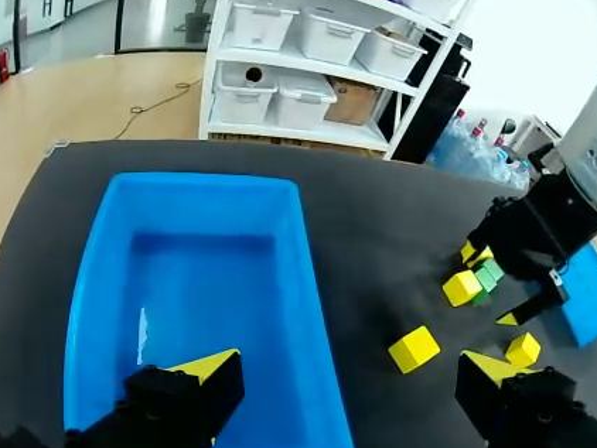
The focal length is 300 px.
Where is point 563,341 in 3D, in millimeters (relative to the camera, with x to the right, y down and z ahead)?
(406, 180, 298)

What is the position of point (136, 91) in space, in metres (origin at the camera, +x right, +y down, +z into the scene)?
(-1.205, -0.961, 1.775)

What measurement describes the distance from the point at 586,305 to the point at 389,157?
5.168 feet

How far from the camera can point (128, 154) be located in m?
0.341

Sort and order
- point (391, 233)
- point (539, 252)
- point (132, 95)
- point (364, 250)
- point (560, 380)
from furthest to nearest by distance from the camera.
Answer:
point (132, 95), point (391, 233), point (364, 250), point (539, 252), point (560, 380)

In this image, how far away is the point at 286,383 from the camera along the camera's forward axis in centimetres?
21.3

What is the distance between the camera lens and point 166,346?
0.210 m

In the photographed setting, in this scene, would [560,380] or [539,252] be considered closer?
[560,380]

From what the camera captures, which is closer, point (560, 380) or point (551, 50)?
point (560, 380)

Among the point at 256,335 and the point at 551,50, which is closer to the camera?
the point at 256,335

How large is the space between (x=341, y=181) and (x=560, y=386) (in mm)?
370

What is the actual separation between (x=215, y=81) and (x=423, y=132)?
128.3 cm

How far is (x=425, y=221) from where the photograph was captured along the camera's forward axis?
393 millimetres

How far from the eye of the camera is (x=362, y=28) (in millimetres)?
1161

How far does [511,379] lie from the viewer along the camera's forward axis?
2.37 inches

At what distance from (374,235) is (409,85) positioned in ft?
4.651

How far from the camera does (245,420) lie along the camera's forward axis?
0.187 meters

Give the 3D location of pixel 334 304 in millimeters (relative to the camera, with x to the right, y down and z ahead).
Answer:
(33, 76, 273)

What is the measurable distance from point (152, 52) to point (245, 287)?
299.7 centimetres

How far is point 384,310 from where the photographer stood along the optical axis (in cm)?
28.0

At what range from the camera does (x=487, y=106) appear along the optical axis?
6.745 feet

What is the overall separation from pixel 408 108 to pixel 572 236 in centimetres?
156.9

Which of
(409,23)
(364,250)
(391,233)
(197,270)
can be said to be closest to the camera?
(197,270)
